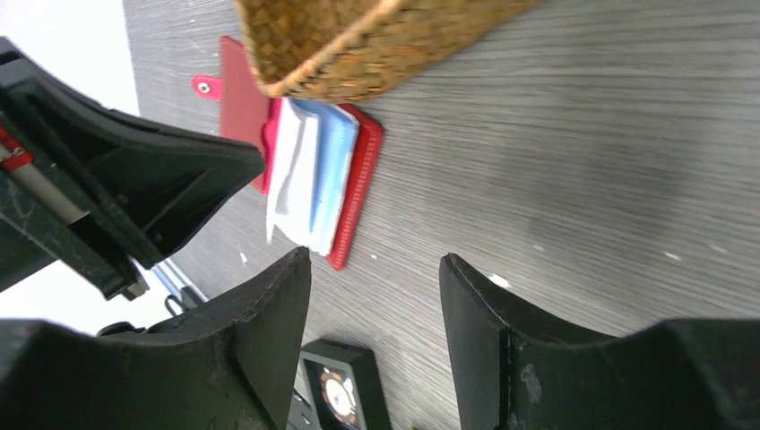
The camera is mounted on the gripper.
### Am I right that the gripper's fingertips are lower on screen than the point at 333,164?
yes

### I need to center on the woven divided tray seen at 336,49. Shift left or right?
left

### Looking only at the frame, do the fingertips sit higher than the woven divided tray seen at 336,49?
no

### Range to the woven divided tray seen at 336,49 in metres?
approximately 0.131 metres

